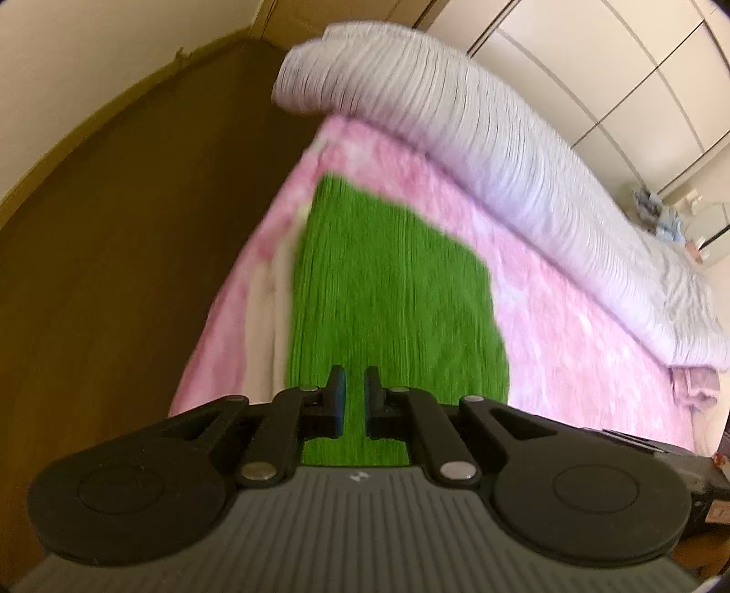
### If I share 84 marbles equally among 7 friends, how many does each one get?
Each friend gets 12 marbles.

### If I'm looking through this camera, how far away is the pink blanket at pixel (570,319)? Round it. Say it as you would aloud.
Fifty-eight centimetres

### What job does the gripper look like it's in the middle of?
Handling or folding laundry on a bed

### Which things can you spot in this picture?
Black gripper, green cloth, cream fabric, pink bed cover, pale quilt, brown floor, pale wall, white panels

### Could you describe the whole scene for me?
A black two-fingered gripper is over a bed with a pink patterned cover, where a folded green cloth lies on top of some cream fabric. A puffy pale quilt is bunched along the far side of the bed, near white panels. To the left there is a brown floor and a pale wall with a light wooden skirting board.

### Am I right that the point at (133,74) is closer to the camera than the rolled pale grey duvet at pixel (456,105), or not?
Nope

